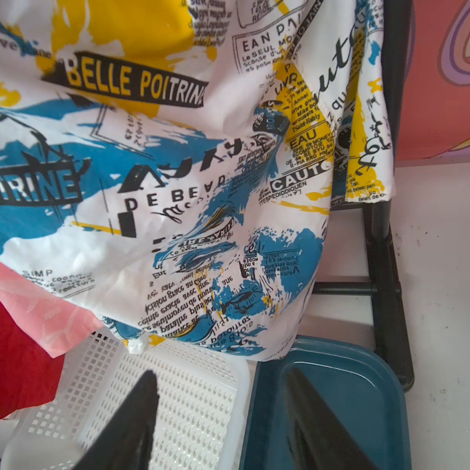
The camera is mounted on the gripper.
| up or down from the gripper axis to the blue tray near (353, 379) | Down |
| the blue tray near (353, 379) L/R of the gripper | Right |
